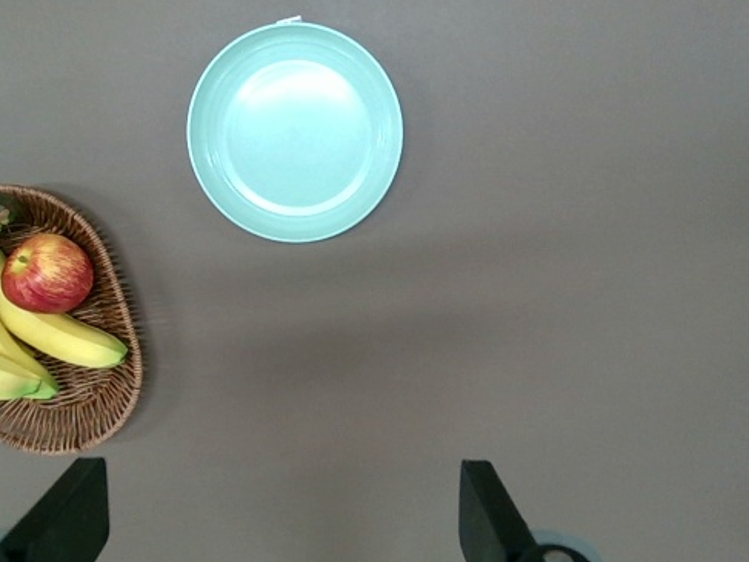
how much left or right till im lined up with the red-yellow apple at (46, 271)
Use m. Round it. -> Left: 0.24 m
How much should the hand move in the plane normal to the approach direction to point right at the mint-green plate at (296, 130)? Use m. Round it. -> Left: 0.02 m / up: 0.14 m
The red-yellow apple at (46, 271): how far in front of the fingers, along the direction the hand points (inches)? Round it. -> ~15 in
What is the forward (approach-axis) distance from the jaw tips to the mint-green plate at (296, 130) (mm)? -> ~413 mm
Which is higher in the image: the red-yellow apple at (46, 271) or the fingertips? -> The red-yellow apple at (46, 271)
